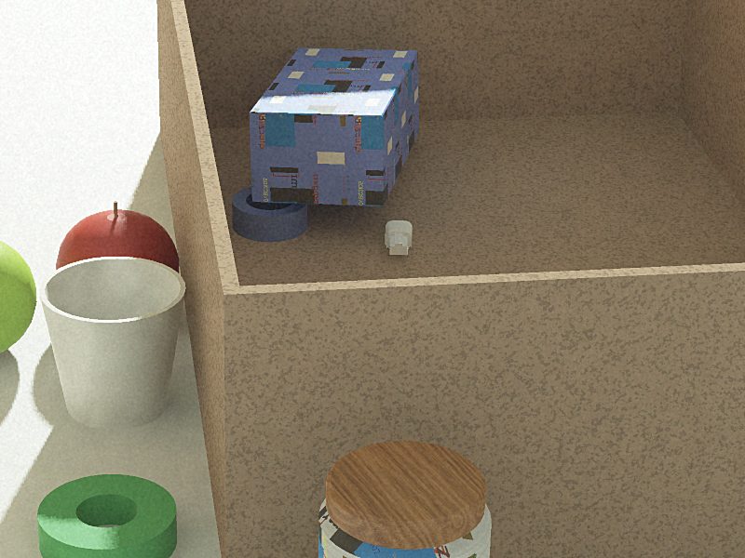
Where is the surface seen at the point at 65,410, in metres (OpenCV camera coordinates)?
(-0.176, 0.076, 1.273)

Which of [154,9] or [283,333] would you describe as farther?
[154,9]

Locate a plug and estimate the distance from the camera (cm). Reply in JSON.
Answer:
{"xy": [399, 236], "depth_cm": 145.1}

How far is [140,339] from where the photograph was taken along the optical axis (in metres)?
1.22

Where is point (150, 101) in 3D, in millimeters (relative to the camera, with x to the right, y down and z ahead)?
(-169, -135, 1690)

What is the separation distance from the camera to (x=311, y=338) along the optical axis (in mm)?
1053

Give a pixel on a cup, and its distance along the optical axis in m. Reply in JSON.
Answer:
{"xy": [114, 353], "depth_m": 1.222}

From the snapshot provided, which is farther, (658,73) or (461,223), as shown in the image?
(658,73)

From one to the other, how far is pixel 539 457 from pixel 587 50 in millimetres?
614

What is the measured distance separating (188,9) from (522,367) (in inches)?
23.82

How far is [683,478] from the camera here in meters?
1.12

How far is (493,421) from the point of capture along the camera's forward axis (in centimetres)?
108.8

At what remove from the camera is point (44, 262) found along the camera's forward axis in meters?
1.44

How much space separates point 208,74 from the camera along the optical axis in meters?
1.62

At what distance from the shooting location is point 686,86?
5.438 ft

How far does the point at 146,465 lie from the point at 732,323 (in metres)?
0.34

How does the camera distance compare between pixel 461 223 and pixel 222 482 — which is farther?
pixel 461 223

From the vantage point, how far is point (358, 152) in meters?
1.45

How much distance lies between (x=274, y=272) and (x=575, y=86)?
349 millimetres
